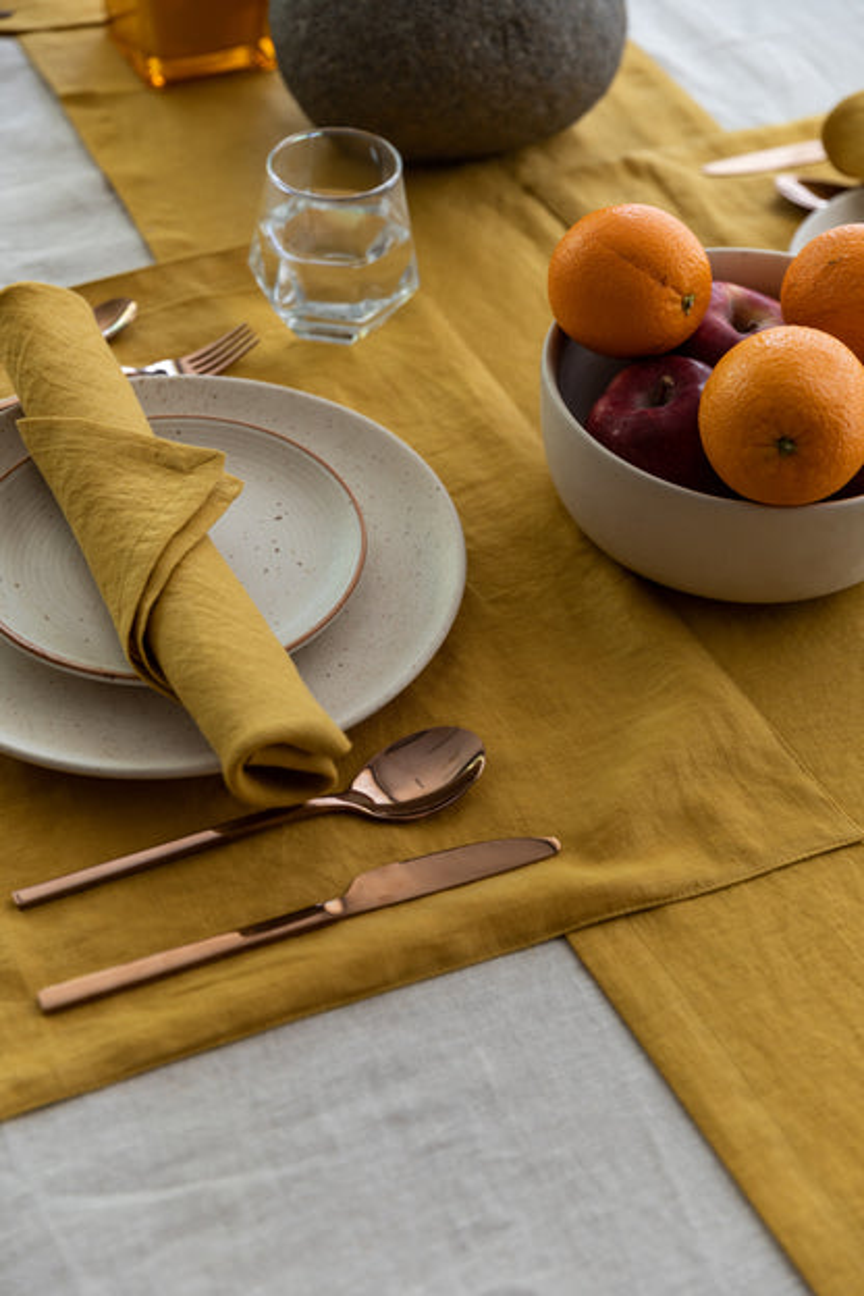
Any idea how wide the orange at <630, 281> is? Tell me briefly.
About 6.8 centimetres.

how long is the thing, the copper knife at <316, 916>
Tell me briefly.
My estimate is 21.1 centimetres.

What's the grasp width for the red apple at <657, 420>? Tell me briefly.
Approximately 6.5 centimetres.

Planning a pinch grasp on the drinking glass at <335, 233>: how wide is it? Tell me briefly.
Best guess: 8.3 centimetres.

